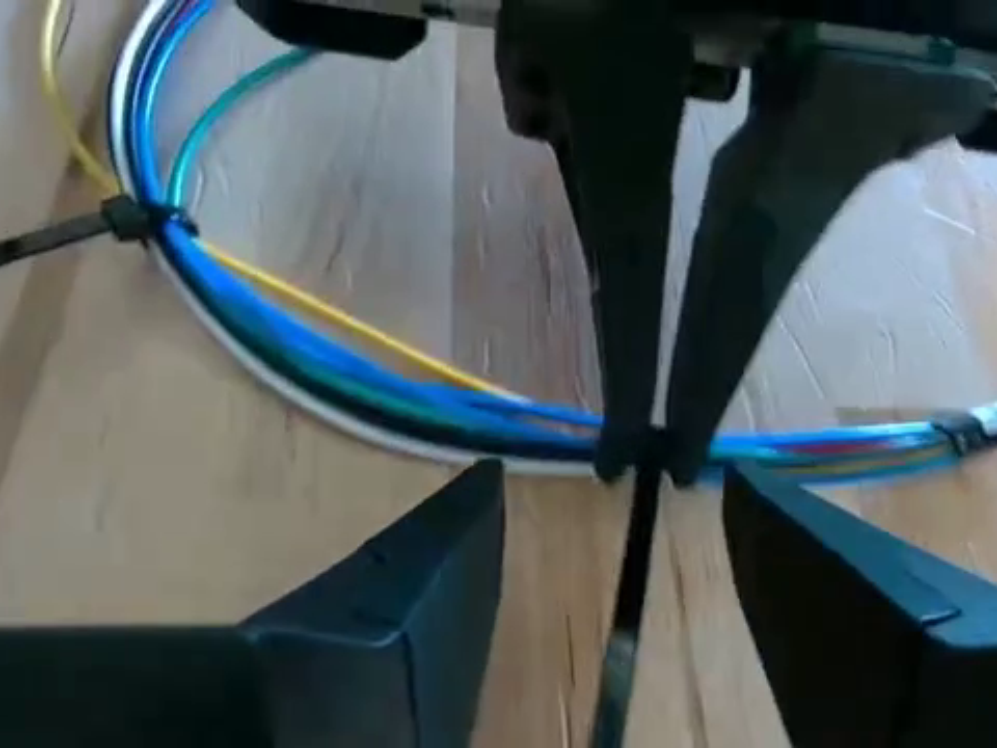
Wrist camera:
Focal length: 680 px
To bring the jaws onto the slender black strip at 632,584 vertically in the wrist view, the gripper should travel 25 millimeters down.
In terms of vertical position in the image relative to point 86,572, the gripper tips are further up.
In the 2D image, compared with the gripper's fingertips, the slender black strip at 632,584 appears lower.
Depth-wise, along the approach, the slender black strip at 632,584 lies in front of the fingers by 8 millimeters.
